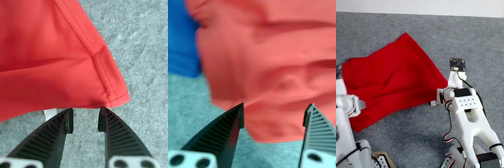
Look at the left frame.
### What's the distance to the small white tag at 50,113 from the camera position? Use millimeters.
157 mm.

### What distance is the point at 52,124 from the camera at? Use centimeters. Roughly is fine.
11 cm.

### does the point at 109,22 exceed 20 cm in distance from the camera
No.

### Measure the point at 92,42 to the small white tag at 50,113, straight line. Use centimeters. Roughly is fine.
8 cm.

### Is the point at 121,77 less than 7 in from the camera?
Yes.

